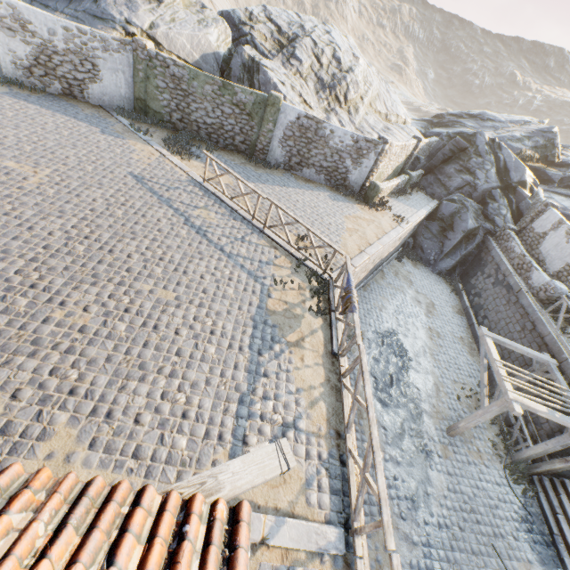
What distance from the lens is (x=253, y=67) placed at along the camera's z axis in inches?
616

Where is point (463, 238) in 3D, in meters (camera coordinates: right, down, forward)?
(12.31, -3.22, 19.64)

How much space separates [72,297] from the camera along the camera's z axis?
6.40 meters

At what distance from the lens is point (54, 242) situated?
7.31m

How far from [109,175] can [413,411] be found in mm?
14452

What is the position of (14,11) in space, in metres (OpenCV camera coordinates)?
(-10.90, -11.04, 11.49)

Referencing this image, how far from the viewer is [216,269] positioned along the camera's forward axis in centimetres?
852

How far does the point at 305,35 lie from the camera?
20.6 metres

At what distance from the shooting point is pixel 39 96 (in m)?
12.8

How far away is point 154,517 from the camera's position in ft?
6.63

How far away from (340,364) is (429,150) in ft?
75.8

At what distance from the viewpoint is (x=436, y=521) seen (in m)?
8.60

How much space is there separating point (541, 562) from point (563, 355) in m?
7.10

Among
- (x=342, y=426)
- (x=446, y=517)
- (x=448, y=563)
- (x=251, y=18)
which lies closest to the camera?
(x=342, y=426)

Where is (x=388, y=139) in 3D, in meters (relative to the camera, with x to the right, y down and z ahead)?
(5.30, -7.44, 14.55)

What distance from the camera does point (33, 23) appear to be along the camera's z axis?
11.8m

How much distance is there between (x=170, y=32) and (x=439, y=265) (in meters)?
20.7

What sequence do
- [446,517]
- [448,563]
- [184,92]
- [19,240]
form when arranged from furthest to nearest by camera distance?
[184,92] → [446,517] → [448,563] → [19,240]

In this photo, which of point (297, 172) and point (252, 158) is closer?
point (252, 158)

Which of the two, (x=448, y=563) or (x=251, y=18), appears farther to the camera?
(x=251, y=18)

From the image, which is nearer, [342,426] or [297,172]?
[342,426]

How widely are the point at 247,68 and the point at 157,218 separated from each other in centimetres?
1186

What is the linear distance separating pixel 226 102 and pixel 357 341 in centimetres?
1337
